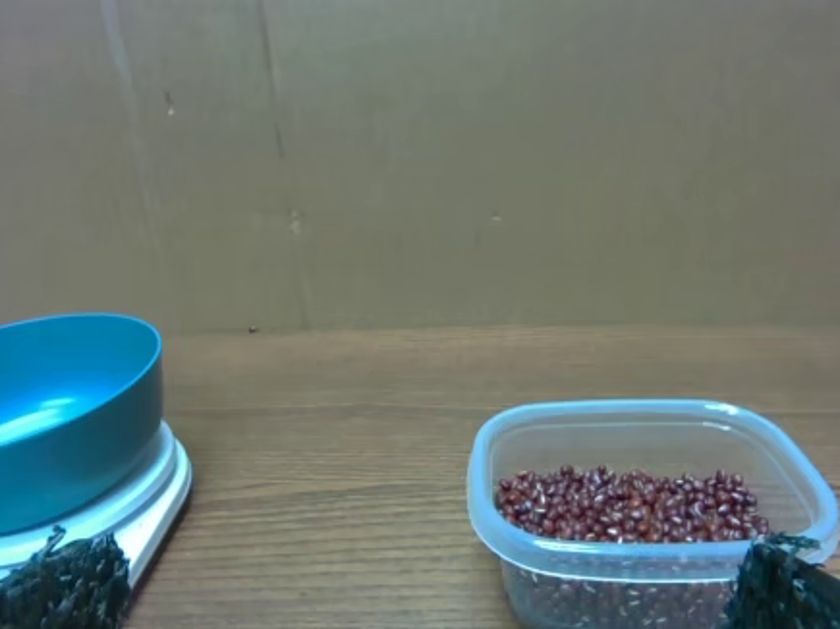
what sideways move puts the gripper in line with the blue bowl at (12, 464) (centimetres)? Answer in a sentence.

Measured sideways from the fingers, the position of the blue bowl at (12, 464) is 20.3 cm to the left.

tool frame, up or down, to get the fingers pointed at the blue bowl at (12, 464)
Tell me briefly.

Go down.

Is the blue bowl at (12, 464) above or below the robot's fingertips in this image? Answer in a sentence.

The blue bowl at (12, 464) appears above the robot's fingertips in the image.

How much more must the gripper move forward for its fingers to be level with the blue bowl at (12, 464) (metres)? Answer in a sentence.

Counting only the direction the gripper points, the blue bowl at (12, 464) is ahead of the jaw tips by 0.173 m.

